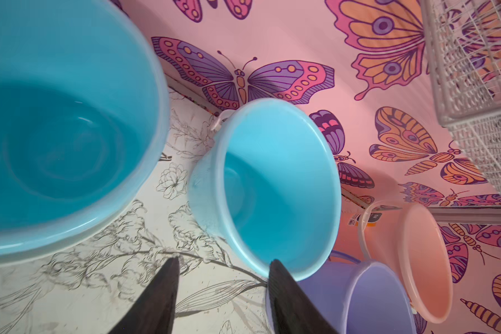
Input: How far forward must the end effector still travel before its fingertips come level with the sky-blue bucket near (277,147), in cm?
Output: 24.2 cm
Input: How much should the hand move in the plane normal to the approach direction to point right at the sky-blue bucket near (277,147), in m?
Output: Right 0.092 m; down 0.037 m
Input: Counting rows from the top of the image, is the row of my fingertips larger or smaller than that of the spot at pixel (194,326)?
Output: Smaller
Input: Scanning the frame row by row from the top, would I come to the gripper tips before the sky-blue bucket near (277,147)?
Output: No
